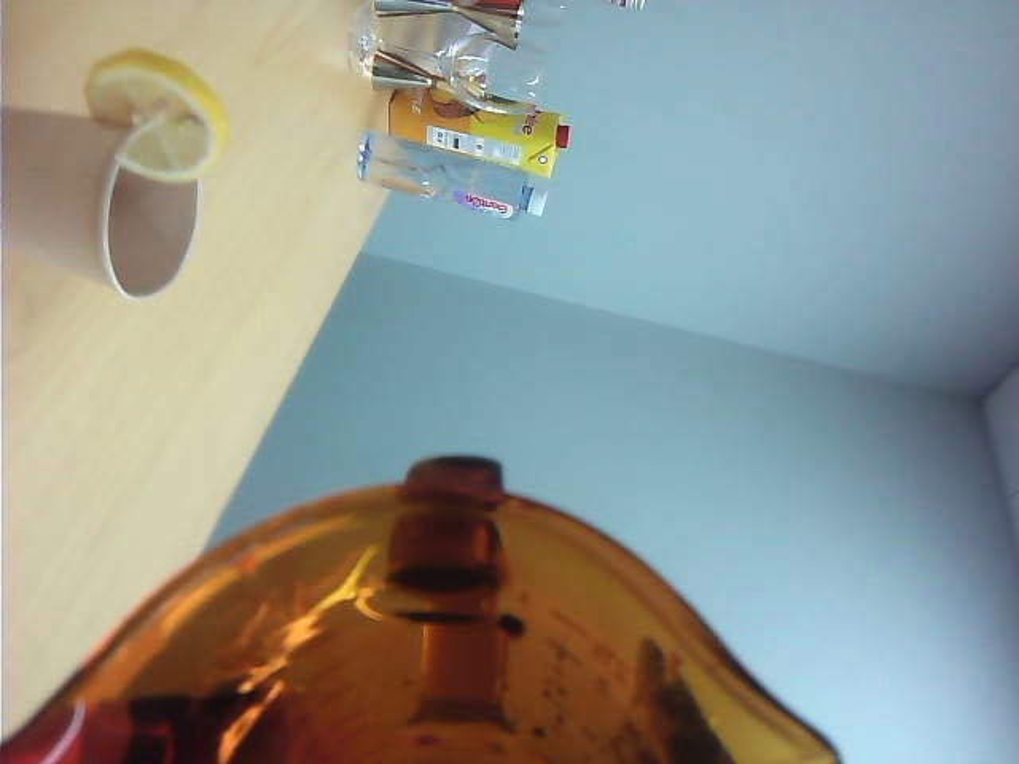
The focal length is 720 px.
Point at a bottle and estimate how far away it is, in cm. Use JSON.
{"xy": [394, 163], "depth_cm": 90.3}
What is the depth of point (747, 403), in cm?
257.5
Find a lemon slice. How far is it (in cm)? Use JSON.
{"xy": [147, 91], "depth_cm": 27.7}
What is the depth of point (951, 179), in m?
2.107
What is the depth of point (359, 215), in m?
0.958
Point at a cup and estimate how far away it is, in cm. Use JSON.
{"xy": [51, 215], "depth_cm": 27.6}
